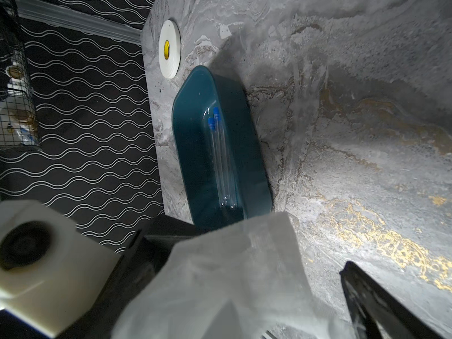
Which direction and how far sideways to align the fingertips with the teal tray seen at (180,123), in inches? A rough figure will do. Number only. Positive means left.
5
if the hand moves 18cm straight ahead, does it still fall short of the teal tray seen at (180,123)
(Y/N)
Y
